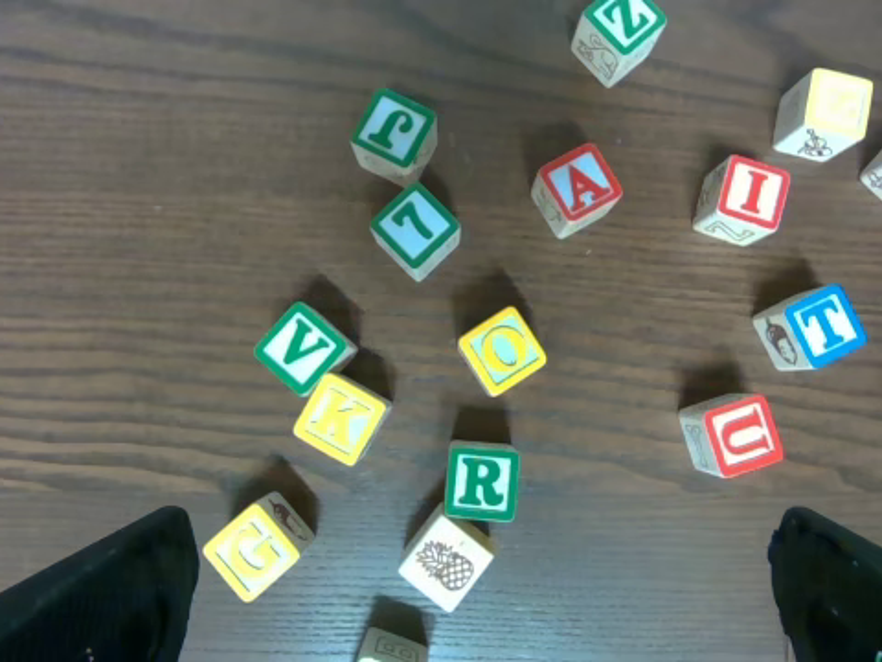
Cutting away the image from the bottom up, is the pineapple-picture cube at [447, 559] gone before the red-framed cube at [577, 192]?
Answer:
yes
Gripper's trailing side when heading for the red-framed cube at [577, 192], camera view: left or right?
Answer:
left
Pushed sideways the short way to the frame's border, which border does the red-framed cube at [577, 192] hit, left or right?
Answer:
right
